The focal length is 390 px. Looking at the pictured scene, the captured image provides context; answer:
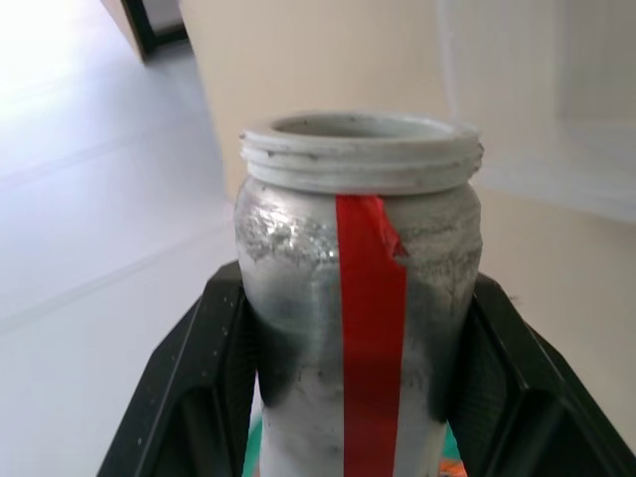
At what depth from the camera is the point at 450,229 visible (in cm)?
6.1

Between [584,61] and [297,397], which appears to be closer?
[297,397]

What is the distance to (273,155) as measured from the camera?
0.061 m

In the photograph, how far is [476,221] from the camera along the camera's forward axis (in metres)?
0.066

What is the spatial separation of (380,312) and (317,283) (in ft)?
0.035

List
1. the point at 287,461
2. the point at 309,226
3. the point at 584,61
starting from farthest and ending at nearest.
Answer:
the point at 584,61, the point at 287,461, the point at 309,226

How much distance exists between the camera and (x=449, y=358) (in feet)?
0.232

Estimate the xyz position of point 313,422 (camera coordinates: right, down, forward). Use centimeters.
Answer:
(-0.1, 3.4, 7.3)

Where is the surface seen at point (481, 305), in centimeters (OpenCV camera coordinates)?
(3.0, 1.2, 7.1)

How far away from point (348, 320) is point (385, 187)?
0.071 ft

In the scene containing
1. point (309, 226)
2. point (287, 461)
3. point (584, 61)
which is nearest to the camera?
point (309, 226)

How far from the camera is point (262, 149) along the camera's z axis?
62 millimetres

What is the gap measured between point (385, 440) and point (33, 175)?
1034mm

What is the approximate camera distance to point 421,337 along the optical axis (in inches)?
2.53

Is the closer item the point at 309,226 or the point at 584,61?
the point at 309,226

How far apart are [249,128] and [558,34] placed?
0.518 feet

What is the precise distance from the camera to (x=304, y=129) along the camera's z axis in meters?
0.078

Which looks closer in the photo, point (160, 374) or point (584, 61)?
point (160, 374)

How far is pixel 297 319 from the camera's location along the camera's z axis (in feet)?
0.212

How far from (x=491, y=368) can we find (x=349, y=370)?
0.92 inches

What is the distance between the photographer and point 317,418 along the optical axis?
7.2 centimetres

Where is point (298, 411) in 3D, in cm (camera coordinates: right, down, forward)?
(-0.4, 3.3, 7.4)
